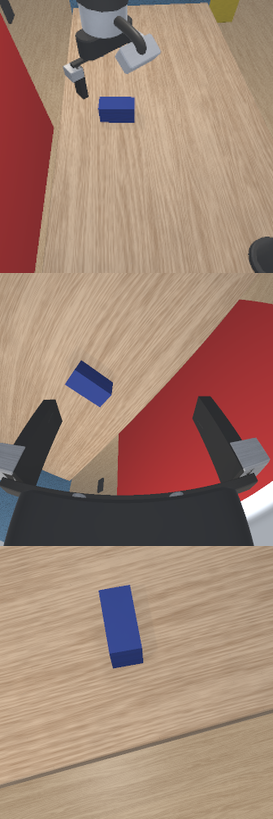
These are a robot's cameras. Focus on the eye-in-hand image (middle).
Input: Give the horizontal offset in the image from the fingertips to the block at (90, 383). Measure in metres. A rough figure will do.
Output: 0.08 m to the left
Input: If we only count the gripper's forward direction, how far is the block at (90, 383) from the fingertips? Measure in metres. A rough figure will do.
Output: 0.22 m
